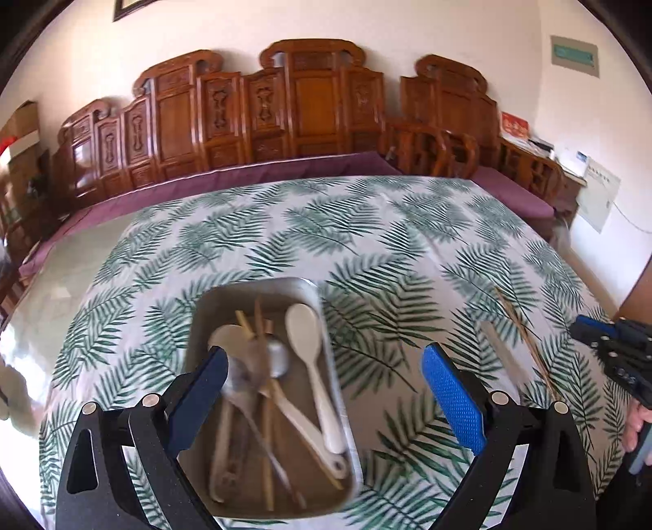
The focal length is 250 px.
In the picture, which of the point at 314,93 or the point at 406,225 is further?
the point at 314,93

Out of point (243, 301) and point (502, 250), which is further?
point (502, 250)

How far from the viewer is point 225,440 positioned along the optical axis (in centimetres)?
16.3

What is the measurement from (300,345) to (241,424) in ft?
0.31

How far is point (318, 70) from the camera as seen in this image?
2.946 ft

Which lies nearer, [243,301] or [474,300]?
[243,301]

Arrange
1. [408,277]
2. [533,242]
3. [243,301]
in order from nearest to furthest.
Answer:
1. [243,301]
2. [408,277]
3. [533,242]

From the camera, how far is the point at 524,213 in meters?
0.78

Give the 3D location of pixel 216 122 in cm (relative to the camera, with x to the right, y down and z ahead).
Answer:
(-52.2, -74.0, 95.0)

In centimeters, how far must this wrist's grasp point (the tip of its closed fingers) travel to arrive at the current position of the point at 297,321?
12.3

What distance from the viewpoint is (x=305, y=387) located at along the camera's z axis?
0.21 m

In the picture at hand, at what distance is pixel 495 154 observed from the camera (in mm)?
1162

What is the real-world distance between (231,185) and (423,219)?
0.73m

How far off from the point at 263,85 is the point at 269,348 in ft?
3.98

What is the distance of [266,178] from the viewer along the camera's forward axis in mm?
888

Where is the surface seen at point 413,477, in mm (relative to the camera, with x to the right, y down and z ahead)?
(72, 164, 148)

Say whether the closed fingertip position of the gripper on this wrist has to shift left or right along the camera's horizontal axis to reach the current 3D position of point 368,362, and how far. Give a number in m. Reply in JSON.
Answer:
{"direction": "right", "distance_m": 0.042}

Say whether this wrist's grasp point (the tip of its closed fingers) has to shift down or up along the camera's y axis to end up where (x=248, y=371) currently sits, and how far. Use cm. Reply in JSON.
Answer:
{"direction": "down", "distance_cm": 4.6}

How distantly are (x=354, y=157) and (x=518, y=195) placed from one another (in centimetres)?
80.5

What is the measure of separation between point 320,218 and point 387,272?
17.0 cm

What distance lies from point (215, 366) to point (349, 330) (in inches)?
7.17

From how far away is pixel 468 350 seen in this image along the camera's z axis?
0.779 ft

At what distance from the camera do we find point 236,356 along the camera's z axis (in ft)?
0.67

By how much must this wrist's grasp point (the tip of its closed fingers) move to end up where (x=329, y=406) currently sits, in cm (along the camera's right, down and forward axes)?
(0.3, 7.0, 5.5)

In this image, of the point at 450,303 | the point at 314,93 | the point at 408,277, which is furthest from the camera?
the point at 314,93

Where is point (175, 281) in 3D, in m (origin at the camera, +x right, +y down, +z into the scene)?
(-0.220, 0.005, 0.320)

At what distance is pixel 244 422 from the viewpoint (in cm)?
18.1
